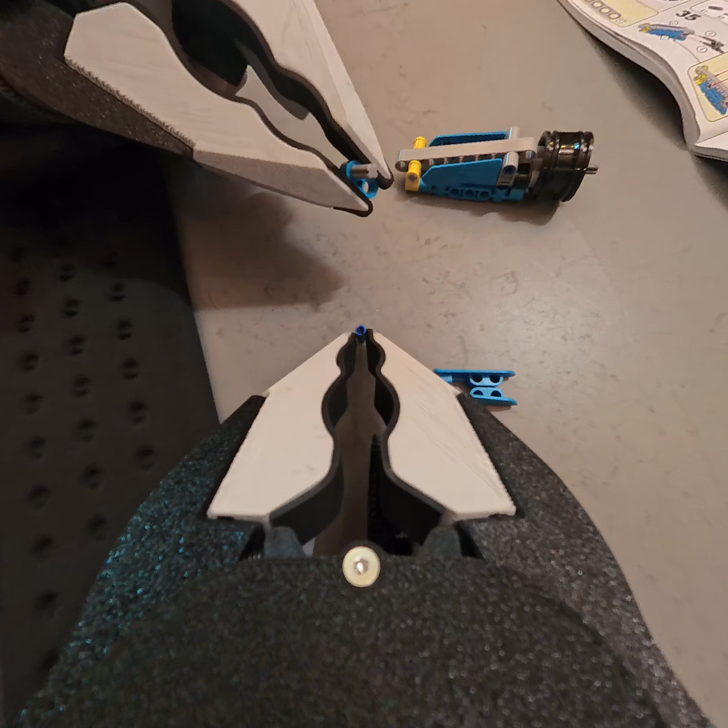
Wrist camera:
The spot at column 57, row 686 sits 4.2 centimeters from the camera.
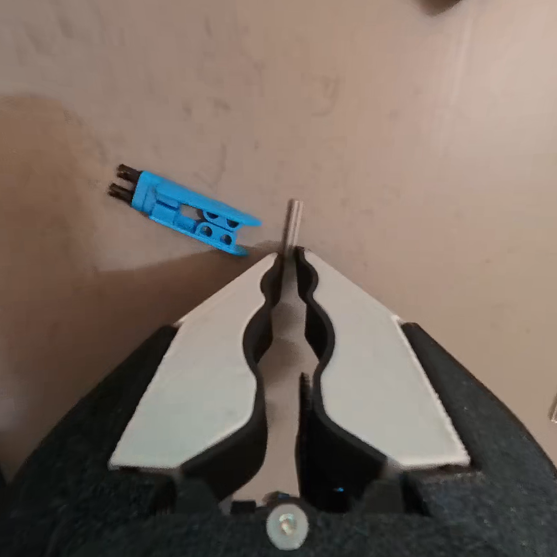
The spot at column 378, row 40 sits 12.4 centimeters from the camera.
